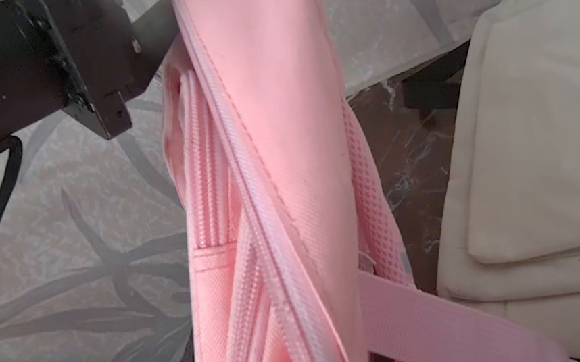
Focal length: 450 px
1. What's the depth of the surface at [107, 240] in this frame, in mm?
679 millimetres
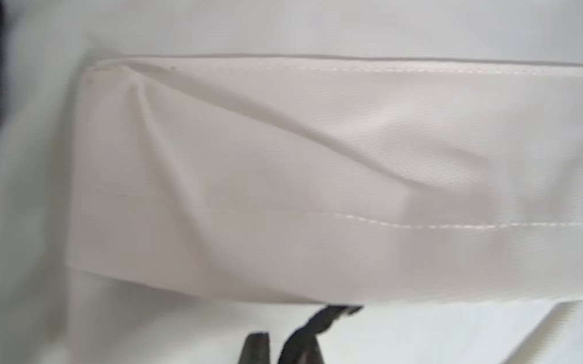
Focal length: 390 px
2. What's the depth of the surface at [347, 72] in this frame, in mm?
121 millimetres
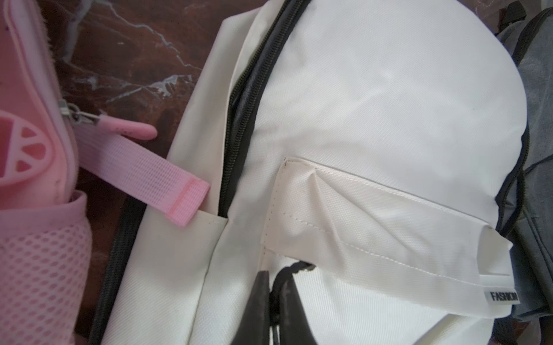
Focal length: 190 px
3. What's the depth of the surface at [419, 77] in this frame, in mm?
155 millimetres
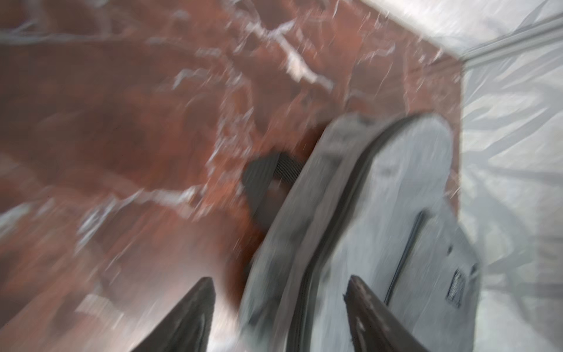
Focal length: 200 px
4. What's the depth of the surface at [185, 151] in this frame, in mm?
156 millimetres
